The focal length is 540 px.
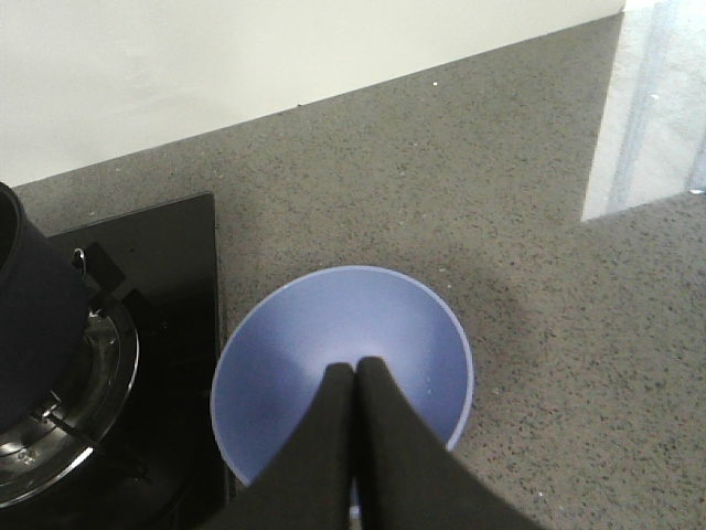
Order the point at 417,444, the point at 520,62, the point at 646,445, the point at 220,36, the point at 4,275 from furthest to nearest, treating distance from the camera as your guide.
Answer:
the point at 520,62 > the point at 220,36 > the point at 646,445 > the point at 4,275 > the point at 417,444

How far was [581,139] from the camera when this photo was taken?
493 millimetres

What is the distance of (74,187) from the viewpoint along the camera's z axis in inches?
22.65

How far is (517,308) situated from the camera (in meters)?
0.40

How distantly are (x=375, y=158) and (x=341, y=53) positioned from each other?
133mm

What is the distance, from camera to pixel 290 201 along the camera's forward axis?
509 mm

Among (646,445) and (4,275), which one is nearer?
(4,275)

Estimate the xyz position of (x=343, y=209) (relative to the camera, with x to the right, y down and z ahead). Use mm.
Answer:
(-12, -40, 491)

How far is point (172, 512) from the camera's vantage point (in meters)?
0.34

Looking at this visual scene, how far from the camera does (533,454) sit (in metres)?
0.33

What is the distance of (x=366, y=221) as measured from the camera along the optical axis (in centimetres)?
47.7

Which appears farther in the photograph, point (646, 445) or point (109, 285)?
point (109, 285)

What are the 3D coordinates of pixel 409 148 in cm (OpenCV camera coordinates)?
(5.1, -10.2, 52.6)

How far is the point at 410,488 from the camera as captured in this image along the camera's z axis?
0.07 meters

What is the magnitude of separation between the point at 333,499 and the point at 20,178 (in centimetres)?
64.4

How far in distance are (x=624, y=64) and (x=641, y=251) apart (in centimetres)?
24.1

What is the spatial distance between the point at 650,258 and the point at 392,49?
0.34 meters

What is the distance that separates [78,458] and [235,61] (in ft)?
1.26

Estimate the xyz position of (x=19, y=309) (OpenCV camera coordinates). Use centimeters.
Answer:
(-19.1, 3.2, 30.9)

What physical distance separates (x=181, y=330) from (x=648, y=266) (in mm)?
358

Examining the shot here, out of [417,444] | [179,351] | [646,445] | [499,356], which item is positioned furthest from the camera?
[179,351]

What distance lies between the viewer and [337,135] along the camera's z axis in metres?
0.56
